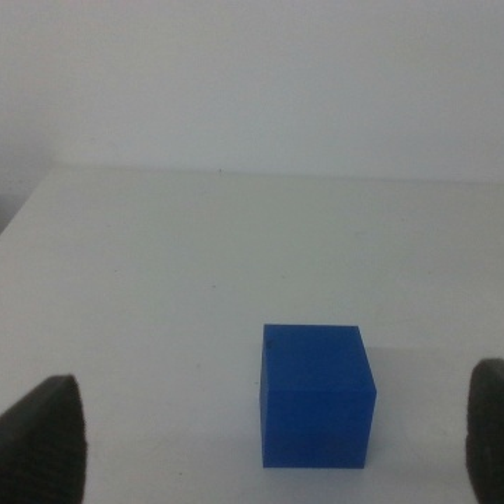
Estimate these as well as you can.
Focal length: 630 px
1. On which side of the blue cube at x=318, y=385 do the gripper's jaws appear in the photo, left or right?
left
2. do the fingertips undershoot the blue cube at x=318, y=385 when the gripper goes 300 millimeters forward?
no
